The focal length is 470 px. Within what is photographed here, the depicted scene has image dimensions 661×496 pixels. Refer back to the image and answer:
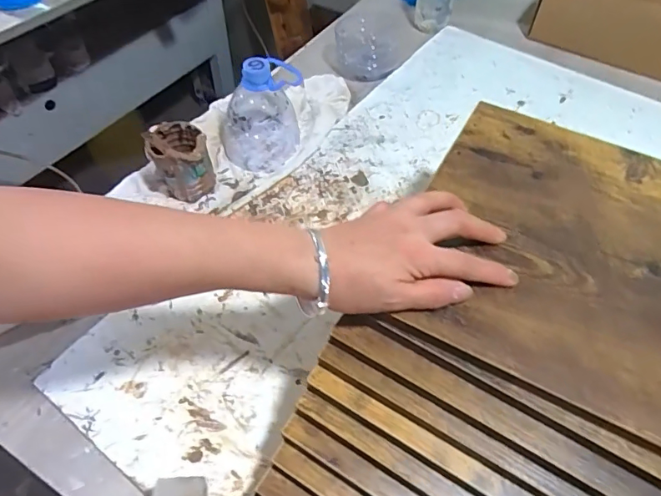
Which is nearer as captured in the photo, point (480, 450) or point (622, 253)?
point (480, 450)

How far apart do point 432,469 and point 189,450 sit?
20.9cm

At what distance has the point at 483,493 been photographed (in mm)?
306

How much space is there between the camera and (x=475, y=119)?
46.0 centimetres

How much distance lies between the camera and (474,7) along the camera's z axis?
0.941m

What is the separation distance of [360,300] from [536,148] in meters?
0.244

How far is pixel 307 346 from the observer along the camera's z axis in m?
0.465

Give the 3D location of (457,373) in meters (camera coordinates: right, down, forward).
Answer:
(0.086, 0.085, 0.321)

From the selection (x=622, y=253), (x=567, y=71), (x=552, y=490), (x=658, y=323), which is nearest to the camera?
(x=552, y=490)

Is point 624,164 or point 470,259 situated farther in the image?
point 624,164

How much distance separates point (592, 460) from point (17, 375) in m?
0.483

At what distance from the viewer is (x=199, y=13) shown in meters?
1.740

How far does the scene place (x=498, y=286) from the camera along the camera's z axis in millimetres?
337

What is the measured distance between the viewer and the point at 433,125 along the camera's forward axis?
0.688 metres

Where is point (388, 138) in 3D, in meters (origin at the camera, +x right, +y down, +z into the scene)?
(0.081, -0.153, 0.662)

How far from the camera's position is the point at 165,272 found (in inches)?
11.28

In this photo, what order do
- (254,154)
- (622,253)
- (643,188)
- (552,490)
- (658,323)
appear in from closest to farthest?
(552,490) < (658,323) < (622,253) < (643,188) < (254,154)

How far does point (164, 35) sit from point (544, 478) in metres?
1.721

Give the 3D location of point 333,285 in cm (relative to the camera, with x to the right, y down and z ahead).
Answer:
(0.2, 2.4, 30.6)

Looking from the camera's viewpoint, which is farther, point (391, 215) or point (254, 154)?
point (254, 154)

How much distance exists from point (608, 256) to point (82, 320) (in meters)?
0.483

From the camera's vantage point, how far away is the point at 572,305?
13.07 inches

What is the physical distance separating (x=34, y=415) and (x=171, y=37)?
4.902 ft
